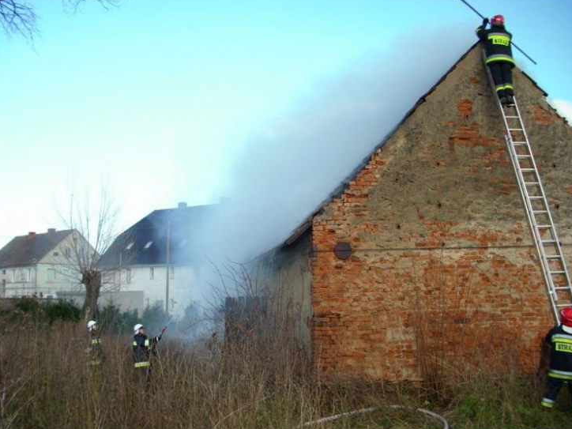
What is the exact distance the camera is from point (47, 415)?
6489mm

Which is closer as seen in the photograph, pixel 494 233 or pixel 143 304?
pixel 494 233

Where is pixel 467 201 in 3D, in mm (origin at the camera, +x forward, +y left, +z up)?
(10054, -3164, 234)

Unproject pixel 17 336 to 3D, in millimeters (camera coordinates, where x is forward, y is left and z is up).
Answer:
(6889, 3231, -1466)

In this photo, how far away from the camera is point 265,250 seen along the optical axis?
12872 mm

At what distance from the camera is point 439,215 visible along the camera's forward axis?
9.96m

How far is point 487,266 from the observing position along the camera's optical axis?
9.85 meters

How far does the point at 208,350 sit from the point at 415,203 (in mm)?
4345

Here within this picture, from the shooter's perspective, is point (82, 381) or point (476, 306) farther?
point (476, 306)

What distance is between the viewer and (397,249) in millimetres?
9762

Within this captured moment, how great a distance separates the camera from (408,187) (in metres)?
9.98

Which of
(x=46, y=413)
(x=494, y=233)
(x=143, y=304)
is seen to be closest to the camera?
(x=46, y=413)

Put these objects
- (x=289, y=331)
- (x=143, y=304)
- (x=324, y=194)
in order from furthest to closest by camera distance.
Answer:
(x=143, y=304) → (x=324, y=194) → (x=289, y=331)

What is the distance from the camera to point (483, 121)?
10392 millimetres

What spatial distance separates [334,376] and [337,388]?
0.29m

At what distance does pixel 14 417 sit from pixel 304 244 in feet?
18.4

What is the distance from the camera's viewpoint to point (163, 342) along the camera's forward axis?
10763 mm

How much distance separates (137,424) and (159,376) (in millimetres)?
631

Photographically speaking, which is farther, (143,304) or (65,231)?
(65,231)

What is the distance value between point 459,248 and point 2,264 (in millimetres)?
47472

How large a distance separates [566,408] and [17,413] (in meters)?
7.23

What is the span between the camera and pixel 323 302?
31.0 feet

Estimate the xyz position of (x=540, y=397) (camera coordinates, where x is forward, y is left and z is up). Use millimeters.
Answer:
(8375, -3686, -2661)
